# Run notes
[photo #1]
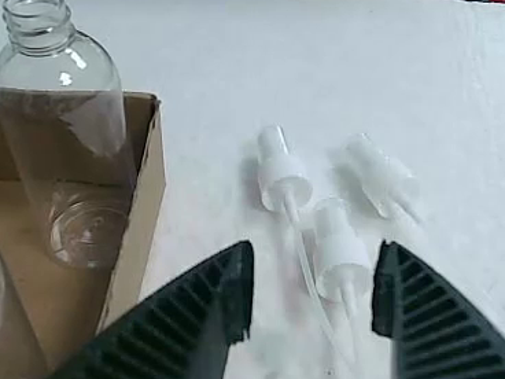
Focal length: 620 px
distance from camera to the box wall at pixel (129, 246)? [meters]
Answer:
about 0.223 meters
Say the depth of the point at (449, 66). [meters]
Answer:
about 0.383 meters
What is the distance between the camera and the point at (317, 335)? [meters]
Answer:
about 0.244 meters
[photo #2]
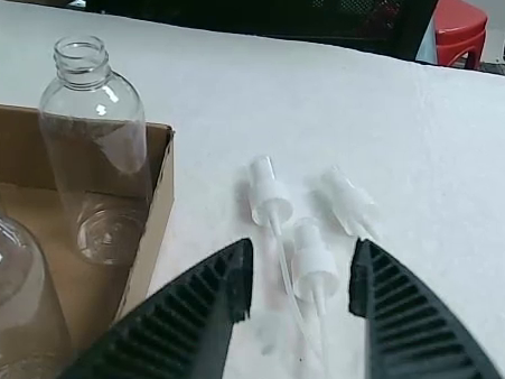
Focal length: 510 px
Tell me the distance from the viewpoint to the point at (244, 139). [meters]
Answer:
about 0.352 meters
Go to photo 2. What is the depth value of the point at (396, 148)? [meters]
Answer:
about 0.357 meters
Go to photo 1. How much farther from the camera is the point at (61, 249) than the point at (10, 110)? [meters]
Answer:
about 0.053 meters
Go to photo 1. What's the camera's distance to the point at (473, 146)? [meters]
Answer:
about 0.329 meters
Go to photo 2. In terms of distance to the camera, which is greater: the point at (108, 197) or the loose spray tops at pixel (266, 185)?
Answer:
the loose spray tops at pixel (266, 185)
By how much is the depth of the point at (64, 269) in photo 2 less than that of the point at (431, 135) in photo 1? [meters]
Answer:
0.078 meters
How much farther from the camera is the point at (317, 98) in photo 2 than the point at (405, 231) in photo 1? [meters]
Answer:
0.115 meters
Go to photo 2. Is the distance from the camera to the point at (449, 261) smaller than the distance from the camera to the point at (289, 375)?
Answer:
no
